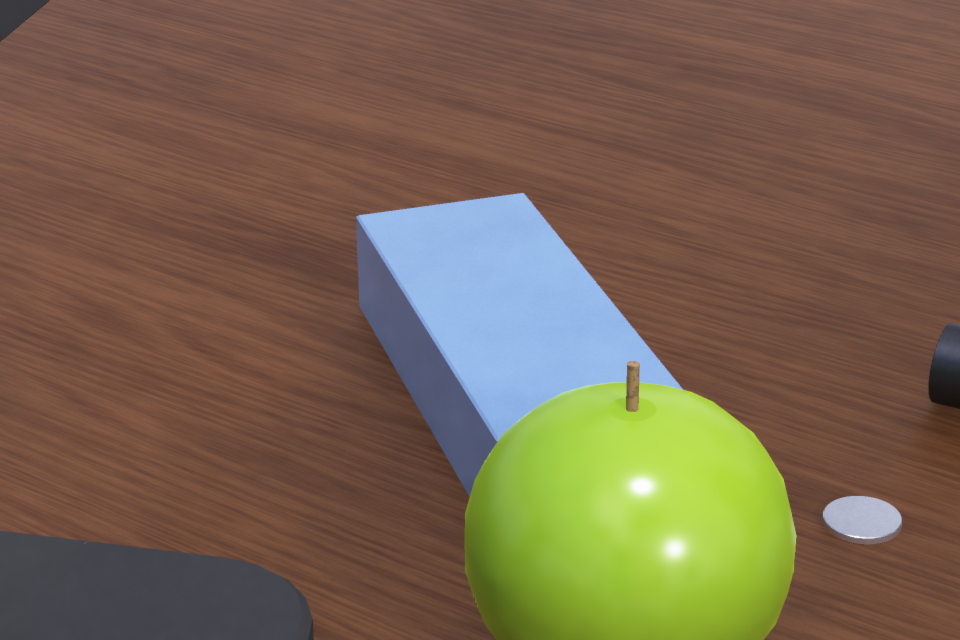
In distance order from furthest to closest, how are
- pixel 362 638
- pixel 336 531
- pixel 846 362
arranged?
pixel 846 362 → pixel 336 531 → pixel 362 638

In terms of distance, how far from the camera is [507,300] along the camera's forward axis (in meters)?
0.544

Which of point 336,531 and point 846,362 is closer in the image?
point 336,531

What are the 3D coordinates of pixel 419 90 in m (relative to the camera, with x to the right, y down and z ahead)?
(-0.021, -0.080, 0.751)

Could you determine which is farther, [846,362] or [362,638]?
[846,362]

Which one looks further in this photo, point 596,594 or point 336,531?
point 336,531

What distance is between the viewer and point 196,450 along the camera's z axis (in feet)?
1.759

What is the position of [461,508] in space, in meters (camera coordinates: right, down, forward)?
(-0.004, 0.045, 0.511)

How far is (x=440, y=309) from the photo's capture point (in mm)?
540

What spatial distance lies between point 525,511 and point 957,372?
16.6cm

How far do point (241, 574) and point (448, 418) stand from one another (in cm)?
7.6

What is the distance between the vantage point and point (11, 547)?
48.0cm

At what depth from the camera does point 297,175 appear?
2.253 feet

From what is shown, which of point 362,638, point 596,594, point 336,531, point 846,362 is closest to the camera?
point 596,594

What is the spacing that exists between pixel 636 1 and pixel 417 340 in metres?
0.325

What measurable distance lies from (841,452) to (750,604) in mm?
122

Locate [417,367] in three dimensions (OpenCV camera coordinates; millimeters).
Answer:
(-16, 12, 547)

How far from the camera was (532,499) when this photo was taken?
0.418 meters

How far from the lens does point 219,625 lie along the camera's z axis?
45.3 cm

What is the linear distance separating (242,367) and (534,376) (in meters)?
0.100

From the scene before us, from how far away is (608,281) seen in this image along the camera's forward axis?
618 mm

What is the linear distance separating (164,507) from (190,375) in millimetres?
65

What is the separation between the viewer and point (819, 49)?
78.3cm
